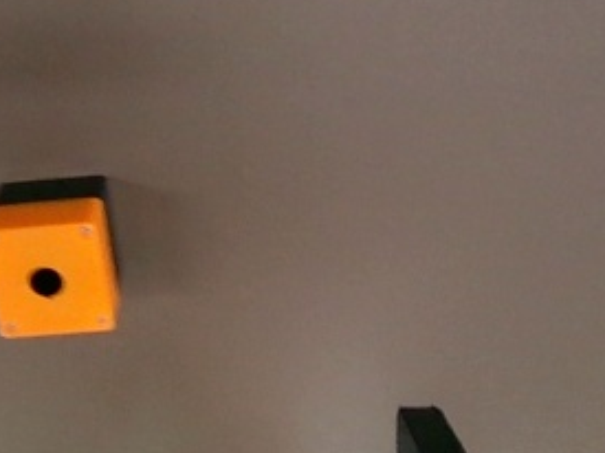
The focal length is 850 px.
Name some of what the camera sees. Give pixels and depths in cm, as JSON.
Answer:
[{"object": "orange cube", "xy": [47, 267], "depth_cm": 52.4}]

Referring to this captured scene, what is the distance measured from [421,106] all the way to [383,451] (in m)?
0.288

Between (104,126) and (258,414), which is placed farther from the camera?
(258,414)

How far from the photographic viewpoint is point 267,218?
1.891 ft

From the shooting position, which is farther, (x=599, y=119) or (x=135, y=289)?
(x=135, y=289)

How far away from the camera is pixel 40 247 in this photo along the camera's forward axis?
1.646ft

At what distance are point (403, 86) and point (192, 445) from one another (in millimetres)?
326

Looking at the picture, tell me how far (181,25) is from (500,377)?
0.352 meters

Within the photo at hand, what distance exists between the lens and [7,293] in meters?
0.517

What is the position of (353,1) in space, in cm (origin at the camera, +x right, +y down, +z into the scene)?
(3.0, -13.5, 50.4)

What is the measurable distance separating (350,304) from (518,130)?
16.6 cm

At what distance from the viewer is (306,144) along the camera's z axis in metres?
0.550

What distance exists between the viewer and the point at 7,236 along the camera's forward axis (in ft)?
1.631

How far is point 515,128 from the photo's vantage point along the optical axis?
1.826 feet

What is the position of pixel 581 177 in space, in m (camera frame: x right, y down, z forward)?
(0.181, -0.034, 0.579)

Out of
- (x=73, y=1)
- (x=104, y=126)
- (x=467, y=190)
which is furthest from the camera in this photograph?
(x=467, y=190)

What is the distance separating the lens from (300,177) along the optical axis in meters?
0.562

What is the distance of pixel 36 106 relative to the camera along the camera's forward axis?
1.705ft
